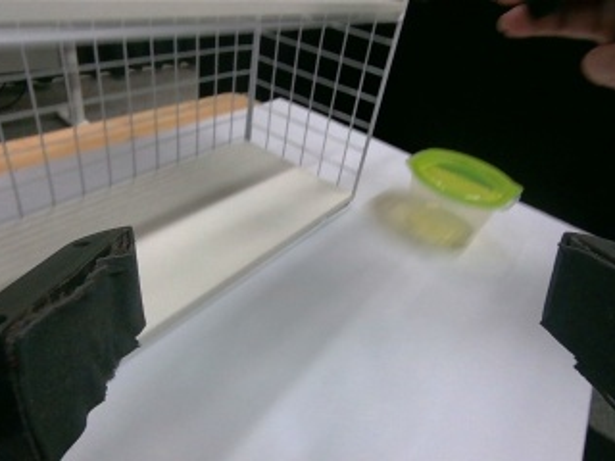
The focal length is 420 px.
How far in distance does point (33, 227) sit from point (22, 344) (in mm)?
308

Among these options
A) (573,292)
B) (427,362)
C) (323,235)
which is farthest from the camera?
(323,235)

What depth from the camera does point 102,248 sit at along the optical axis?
0.08m

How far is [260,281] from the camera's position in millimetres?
332

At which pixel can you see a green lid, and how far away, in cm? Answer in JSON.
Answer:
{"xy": [458, 193], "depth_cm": 38.5}

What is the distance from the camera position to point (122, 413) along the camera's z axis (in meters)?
0.23

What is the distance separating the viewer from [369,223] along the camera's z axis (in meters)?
0.43

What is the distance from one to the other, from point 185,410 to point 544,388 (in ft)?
0.81

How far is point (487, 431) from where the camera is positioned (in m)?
0.26

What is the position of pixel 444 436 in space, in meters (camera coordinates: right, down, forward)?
(0.083, 0.126, 0.253)

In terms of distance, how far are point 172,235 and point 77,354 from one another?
27.7cm

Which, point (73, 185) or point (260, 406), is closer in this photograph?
point (260, 406)

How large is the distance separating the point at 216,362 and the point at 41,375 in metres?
0.22

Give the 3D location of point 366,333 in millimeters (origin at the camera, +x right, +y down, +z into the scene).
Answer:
(43, 76, 309)

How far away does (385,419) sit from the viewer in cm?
25.5

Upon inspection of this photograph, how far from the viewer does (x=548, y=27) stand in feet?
0.78

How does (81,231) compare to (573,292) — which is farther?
(81,231)

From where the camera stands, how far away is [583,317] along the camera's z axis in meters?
0.08
